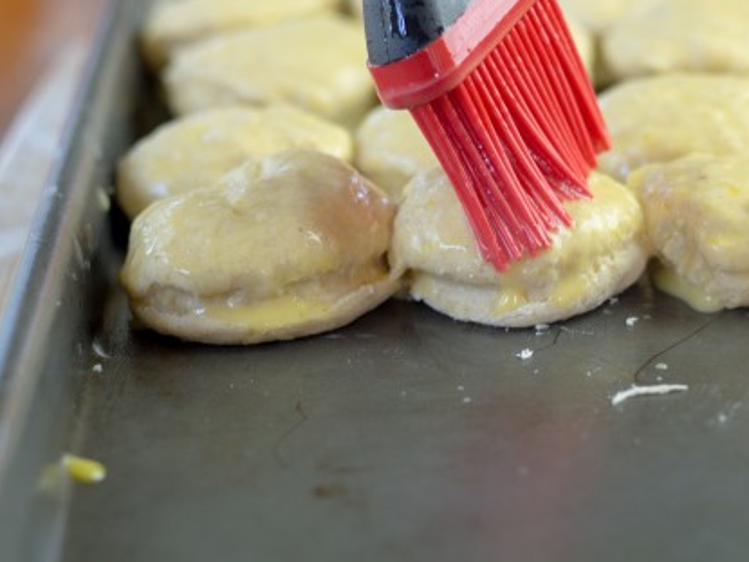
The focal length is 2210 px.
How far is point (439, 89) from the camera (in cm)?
39.2
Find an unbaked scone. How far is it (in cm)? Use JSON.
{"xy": [264, 252], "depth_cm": 41.8}
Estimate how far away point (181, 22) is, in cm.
53.5
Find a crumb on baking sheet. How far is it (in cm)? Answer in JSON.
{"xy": [647, 391], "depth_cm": 40.0}
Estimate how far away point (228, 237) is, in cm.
42.0
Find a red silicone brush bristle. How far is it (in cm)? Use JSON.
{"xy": [520, 136], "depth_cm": 41.2}
